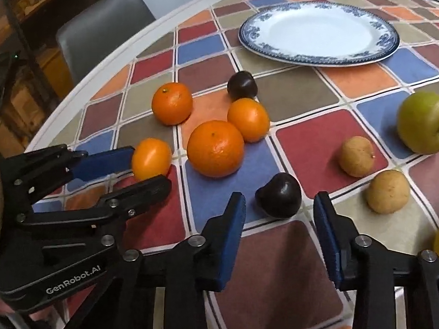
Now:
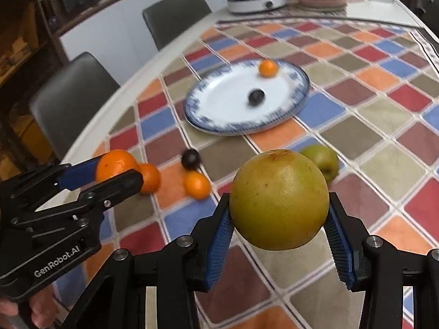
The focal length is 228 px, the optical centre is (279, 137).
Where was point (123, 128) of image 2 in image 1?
[156, 52]
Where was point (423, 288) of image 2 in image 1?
on the gripper
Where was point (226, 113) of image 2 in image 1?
[294, 44]
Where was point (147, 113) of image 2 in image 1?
[189, 38]
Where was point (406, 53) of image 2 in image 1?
out of view
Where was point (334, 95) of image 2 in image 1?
[423, 56]
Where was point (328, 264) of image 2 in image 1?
hidden
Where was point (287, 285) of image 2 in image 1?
hidden
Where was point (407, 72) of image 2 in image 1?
out of view
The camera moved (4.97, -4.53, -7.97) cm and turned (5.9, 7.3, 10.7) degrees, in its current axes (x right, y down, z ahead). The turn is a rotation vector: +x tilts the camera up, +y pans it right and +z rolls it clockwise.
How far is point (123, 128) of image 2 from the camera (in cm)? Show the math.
Same point in image 1: (156, 52)
Lens distortion: too large to triangulate
Depth ≈ 36.9 cm
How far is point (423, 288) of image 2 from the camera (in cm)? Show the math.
Same point in image 1: it moves with the camera, so can't triangulate
Depth ≈ 5.3 cm
